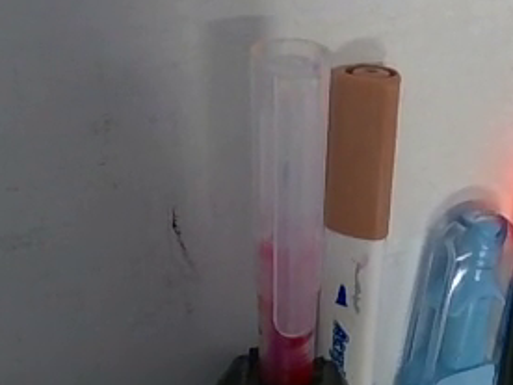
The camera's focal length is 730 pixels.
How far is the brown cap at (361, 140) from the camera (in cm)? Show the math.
Physical size ≈ 3.1 cm
Edge pixels: (354, 236), (367, 65)
Size in the image = √((367 − 354)² + (236 − 65)²) = 171 px
Distance = focal length × physical size / size in the image = 730 × 3.1 / 171 = 13.2 cm
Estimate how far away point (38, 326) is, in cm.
12.3
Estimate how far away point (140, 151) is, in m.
0.118
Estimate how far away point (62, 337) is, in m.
0.127
